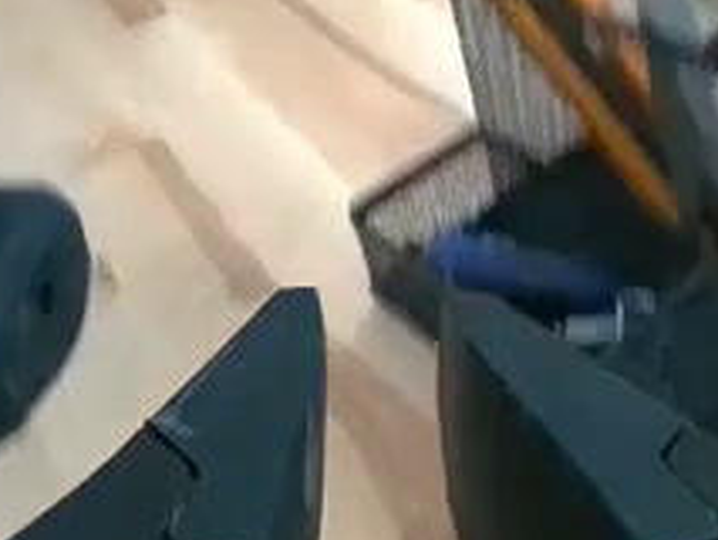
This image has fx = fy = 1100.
What's the distance to the point at (247, 180) from the camera position?
A. 18.4 centimeters B. 61.8 centimeters C. 41.3 centimeters D. 27.6 centimeters
C
What depth would a depth sensor at the camera report for the point at (166, 55)?
A. 95.3 centimeters B. 49.6 centimeters
B
the depth at the point at (321, 264)?
A. 10.3 centimeters B. 36.8 centimeters C. 19.5 centimeters D. 5.5 centimeters
B
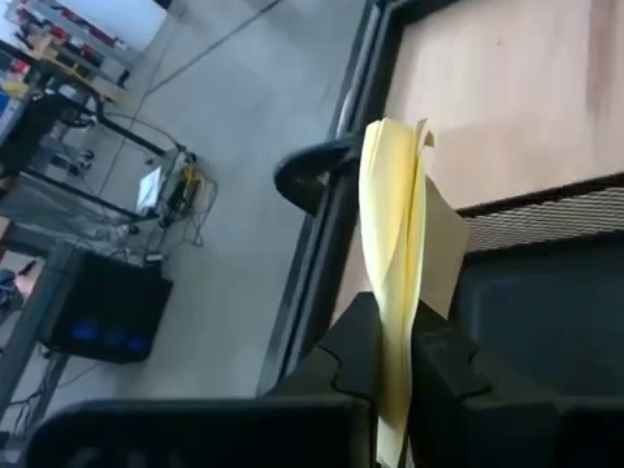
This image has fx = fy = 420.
What's the distance to the point at (38, 238) from the camera position?
A. 112.4 centimeters B. 241.0 centimeters C. 516.8 centimeters
B
What depth would a depth sensor at the camera report for the point at (258, 135)?
A. 245.3 centimeters B. 1060.3 centimeters C. 510.0 centimeters D. 118.0 centimeters
A
the depth at the point at (272, 47)?
A. 135.4 centimeters B. 282.9 centimeters
B
